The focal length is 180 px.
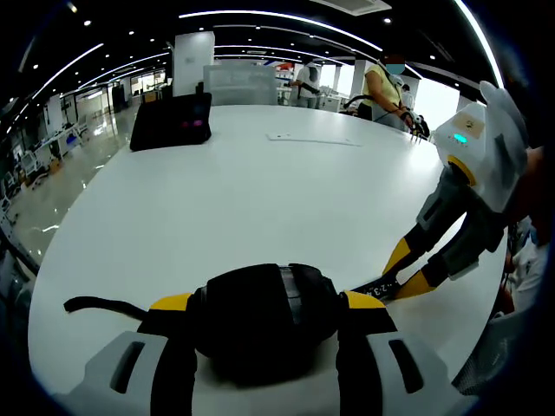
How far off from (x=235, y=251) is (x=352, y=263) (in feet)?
0.441

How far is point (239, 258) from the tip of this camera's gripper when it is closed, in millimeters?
82

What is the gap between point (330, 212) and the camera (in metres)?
0.257

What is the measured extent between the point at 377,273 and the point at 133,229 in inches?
12.43

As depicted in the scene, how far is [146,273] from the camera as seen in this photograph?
0.154 metres

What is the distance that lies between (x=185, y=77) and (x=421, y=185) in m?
5.536

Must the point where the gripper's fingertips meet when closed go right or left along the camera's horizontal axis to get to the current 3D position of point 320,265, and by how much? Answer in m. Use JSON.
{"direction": "right", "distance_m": 0.048}

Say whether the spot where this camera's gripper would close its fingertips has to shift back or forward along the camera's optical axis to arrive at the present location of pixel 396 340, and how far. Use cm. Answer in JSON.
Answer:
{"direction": "back", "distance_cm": 6.8}

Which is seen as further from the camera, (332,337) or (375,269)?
(375,269)

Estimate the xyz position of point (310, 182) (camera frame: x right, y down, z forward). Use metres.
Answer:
(0.065, -0.049, 0.315)

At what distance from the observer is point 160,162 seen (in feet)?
1.109

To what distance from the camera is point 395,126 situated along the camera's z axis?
3.833ft

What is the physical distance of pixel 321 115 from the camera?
88.2cm

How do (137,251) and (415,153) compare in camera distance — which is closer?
(137,251)

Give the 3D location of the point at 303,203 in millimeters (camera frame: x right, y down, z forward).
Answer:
(45, -11, 268)

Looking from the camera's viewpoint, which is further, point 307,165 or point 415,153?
point 415,153

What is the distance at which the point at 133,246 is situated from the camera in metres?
0.176

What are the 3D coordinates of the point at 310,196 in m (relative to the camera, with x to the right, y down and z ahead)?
(0.058, -0.022, 0.283)

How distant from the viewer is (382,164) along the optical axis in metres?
0.444

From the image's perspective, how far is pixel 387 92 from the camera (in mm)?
1020

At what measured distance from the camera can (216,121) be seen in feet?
1.966

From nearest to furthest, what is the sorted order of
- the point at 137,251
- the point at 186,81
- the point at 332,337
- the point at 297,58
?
the point at 332,337 → the point at 137,251 → the point at 186,81 → the point at 297,58

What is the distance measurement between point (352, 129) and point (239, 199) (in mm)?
717

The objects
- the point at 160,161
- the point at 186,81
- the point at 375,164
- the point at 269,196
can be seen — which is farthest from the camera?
the point at 186,81

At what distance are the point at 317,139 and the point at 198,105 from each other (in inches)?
14.00

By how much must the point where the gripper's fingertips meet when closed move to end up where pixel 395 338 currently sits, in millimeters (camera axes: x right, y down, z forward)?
(47, -5, -67)

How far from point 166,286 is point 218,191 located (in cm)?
16.2
